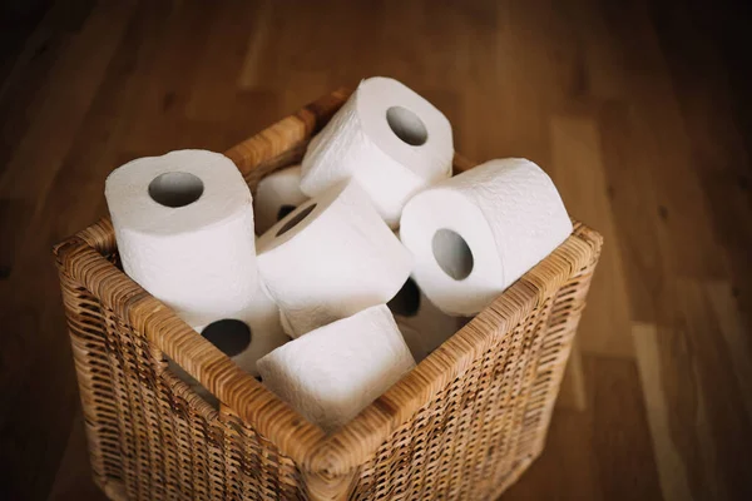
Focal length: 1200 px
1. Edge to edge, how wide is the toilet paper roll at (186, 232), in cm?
10.7
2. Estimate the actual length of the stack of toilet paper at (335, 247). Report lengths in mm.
346
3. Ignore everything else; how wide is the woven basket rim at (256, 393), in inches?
12.3
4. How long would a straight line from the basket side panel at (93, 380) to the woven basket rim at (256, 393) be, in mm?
220
